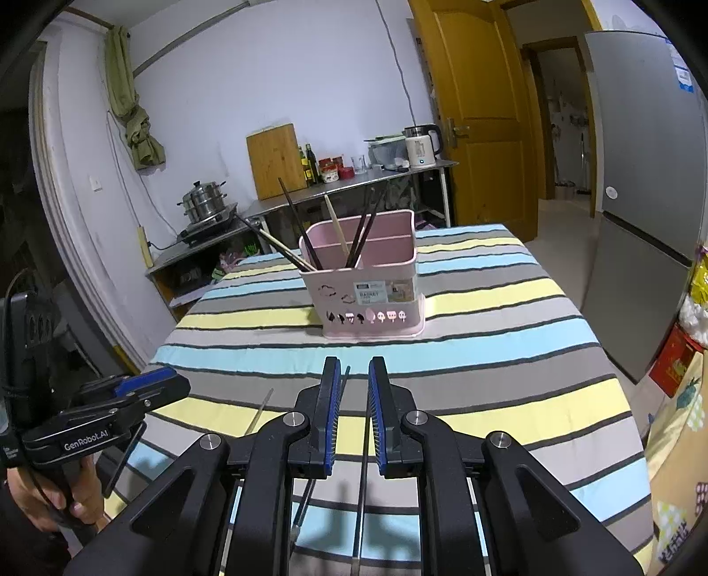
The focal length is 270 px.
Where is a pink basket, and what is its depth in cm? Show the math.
Position in the image: (370, 301)
Opposite edges: (305, 285), (416, 271)
Size in pixels = √((416 − 305)² + (285 − 271)²) = 112 px
True size ≈ 13.9 cm
Distance from the camera = focal length × true size ÷ size in pixels = 270 × 13.9 ÷ 112 = 33.5 cm
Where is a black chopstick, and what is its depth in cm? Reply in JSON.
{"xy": [308, 244], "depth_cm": 35.6}
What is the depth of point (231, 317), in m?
0.492
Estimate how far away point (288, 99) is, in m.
1.343
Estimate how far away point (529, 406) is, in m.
0.213
